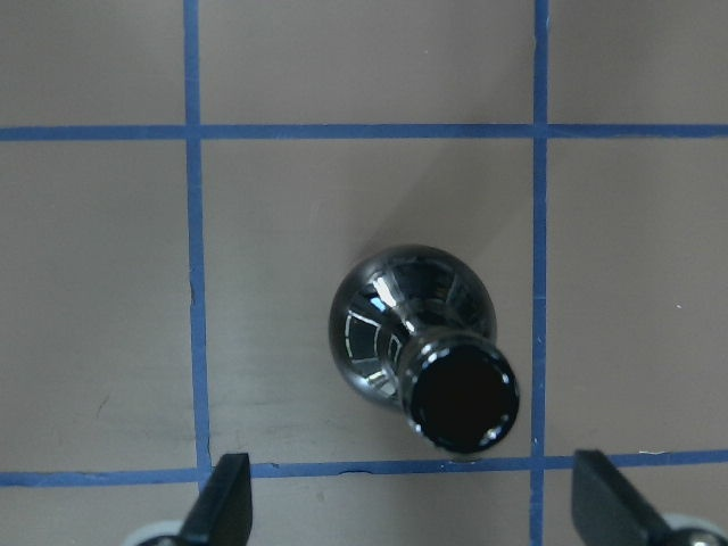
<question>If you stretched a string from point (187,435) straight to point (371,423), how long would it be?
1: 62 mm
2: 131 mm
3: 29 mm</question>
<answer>2</answer>
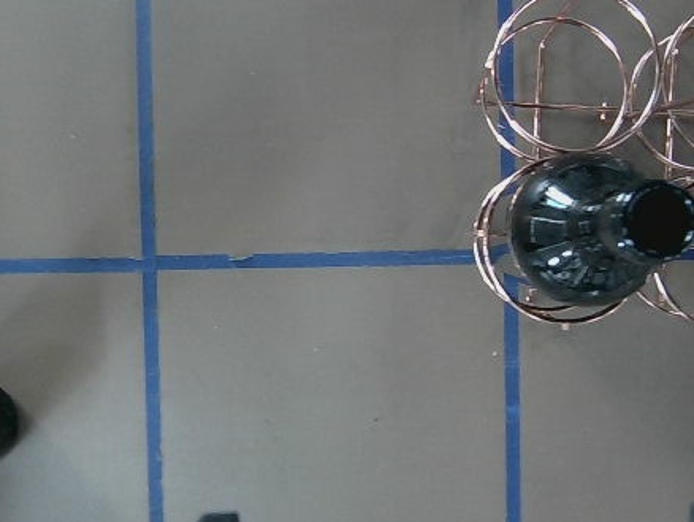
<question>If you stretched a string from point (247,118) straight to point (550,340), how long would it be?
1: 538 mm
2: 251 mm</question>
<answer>2</answer>
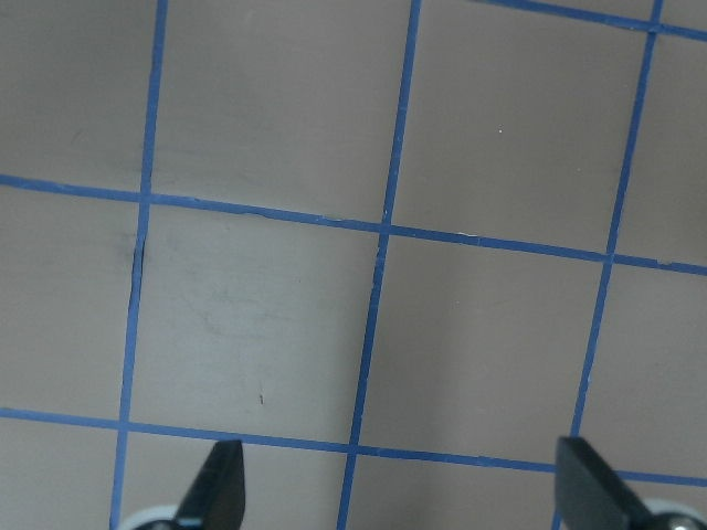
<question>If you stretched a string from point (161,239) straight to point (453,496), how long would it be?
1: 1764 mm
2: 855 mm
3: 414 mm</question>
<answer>3</answer>
